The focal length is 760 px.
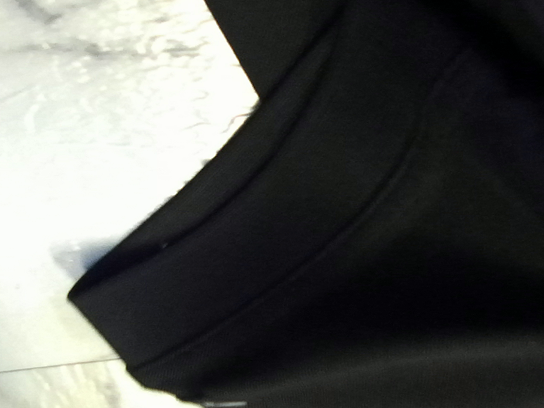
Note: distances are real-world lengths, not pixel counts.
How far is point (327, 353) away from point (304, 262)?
0.03 metres

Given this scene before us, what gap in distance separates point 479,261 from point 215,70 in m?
0.09

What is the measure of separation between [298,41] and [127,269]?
93mm

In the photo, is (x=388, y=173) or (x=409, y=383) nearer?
(x=388, y=173)

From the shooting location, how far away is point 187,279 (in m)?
0.24

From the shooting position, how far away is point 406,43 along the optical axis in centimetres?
18.9

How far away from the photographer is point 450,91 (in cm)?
19.0

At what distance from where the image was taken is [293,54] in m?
0.20

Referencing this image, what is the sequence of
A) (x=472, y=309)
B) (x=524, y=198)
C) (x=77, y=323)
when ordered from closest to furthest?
(x=524, y=198)
(x=472, y=309)
(x=77, y=323)

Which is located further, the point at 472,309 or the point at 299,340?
the point at 299,340

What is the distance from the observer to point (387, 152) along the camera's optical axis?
0.20 meters

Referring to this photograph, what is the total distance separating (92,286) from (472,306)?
0.391 feet

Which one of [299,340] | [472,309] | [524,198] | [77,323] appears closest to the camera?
[524,198]

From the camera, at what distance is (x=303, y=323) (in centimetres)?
23.8

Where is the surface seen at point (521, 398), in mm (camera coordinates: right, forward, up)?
(78, 230, -61)

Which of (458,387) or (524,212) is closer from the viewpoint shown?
(524,212)

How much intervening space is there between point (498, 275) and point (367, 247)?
3.8cm

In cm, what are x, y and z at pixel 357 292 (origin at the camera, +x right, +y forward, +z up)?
(2.6, 22.7, -2.7)

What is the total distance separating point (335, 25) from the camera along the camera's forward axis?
0.631 ft

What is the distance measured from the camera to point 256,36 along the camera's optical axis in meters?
0.20

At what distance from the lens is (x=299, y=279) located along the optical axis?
230 millimetres

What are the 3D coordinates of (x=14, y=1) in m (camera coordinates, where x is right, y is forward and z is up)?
(-0.064, 0.205, 0.051)

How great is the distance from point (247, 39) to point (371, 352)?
101 millimetres
